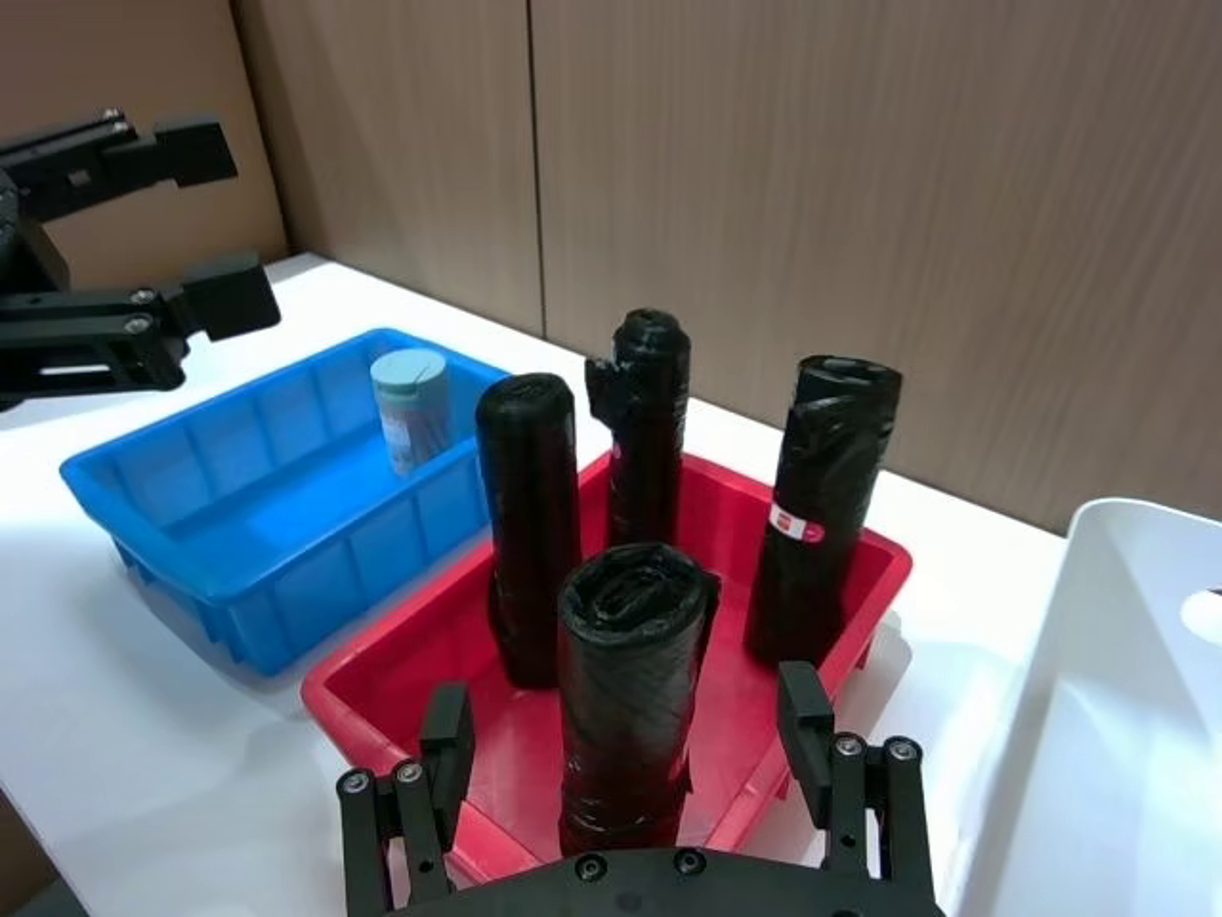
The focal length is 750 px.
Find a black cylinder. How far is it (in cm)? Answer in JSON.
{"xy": [629, 690], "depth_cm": 21.6}
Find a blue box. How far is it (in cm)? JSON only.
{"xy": [210, 499], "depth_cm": 49.7}
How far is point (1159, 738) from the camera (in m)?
0.36
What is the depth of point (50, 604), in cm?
42.9
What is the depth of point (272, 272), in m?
0.84
